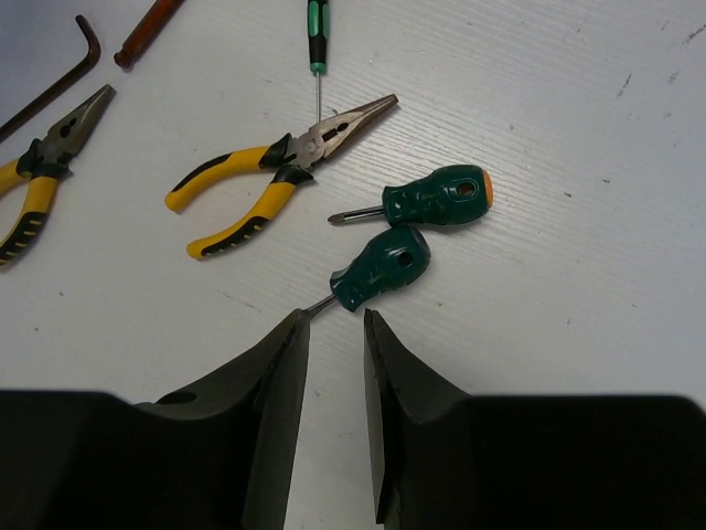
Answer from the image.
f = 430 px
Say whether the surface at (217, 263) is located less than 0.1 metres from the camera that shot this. no
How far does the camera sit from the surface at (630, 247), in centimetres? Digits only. 24.5
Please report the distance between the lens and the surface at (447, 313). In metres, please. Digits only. 0.265
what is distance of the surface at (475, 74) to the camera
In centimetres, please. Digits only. 26.0
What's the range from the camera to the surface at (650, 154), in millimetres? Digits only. 243
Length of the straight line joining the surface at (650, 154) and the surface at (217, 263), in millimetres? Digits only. 272
